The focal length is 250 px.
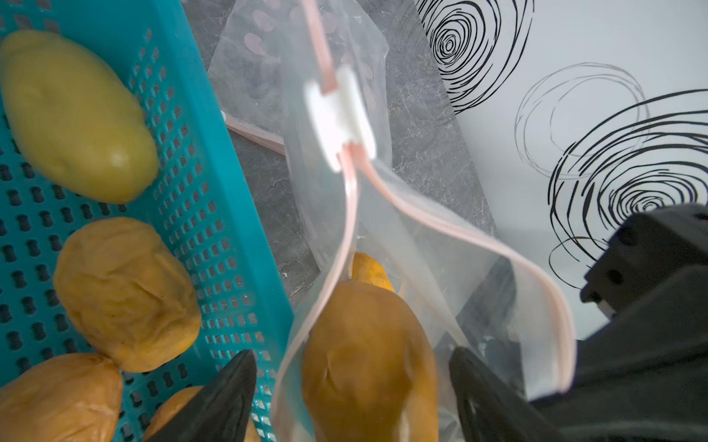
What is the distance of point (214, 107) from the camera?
0.133 meters

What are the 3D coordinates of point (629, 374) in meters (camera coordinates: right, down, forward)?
(0.081, 0.041, 0.072)

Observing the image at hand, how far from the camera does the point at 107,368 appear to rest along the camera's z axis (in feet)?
0.432

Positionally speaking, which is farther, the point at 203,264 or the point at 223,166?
the point at 203,264

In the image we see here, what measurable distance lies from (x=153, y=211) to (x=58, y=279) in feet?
0.217

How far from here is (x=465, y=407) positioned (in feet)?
0.270

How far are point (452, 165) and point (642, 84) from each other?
31.7 centimetres

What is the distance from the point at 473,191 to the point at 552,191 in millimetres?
166

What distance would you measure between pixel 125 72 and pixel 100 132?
5.5cm

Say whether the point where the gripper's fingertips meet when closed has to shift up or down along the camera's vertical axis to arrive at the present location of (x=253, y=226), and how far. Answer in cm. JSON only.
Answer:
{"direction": "up", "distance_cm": 4.9}

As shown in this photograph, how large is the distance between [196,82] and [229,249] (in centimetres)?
8.5

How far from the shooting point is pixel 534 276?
0.069m

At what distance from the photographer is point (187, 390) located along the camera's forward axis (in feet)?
0.506

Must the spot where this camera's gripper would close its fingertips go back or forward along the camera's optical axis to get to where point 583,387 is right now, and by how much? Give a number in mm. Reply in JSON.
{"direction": "back", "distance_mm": 22}

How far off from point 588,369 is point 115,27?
0.267 meters

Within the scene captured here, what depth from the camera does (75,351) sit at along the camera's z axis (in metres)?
0.151

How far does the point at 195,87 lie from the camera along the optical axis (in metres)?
0.129

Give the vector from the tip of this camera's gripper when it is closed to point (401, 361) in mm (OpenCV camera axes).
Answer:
(19, 0, 1)

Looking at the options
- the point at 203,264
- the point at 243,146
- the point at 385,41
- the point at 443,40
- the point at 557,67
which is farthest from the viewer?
the point at 443,40

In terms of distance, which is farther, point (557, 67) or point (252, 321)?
point (557, 67)

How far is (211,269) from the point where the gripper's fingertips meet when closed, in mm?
110

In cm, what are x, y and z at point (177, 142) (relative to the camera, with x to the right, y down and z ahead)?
(-10.3, -4.5, 14.6)

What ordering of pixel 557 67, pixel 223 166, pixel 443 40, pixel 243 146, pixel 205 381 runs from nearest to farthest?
pixel 223 166 < pixel 205 381 < pixel 243 146 < pixel 557 67 < pixel 443 40

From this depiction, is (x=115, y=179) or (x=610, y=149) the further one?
(x=610, y=149)

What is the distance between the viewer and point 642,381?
0.070 m

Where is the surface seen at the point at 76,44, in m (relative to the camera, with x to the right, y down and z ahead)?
(-0.155, -0.095, 0.140)

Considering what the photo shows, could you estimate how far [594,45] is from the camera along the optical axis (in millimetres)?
443
